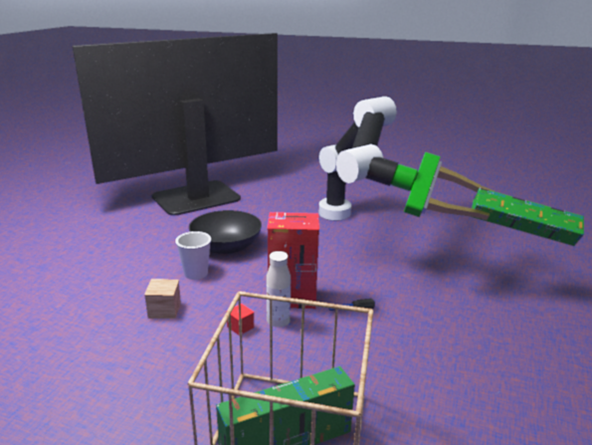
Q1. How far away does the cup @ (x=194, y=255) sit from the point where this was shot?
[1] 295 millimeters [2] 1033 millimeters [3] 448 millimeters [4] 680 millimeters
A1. 2

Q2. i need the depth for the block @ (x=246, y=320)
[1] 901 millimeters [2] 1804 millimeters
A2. 1

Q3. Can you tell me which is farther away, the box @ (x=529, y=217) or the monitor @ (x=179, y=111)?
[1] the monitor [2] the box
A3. 1

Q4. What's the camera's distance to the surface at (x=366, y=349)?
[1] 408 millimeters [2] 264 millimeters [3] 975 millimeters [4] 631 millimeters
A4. 4

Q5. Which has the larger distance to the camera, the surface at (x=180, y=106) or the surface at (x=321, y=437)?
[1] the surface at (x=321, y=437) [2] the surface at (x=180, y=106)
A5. 2

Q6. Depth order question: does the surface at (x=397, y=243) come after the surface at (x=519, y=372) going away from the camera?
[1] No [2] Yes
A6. 2

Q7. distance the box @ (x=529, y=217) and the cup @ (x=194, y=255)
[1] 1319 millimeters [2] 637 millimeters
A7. 2

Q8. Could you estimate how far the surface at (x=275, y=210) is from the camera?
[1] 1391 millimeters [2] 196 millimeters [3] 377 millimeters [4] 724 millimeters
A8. 1

